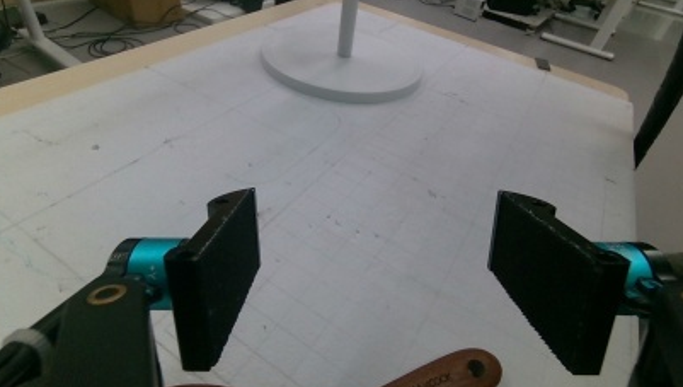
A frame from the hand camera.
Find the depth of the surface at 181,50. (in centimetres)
45.2cm
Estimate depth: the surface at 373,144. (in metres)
0.359m
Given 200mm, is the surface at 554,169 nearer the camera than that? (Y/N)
N
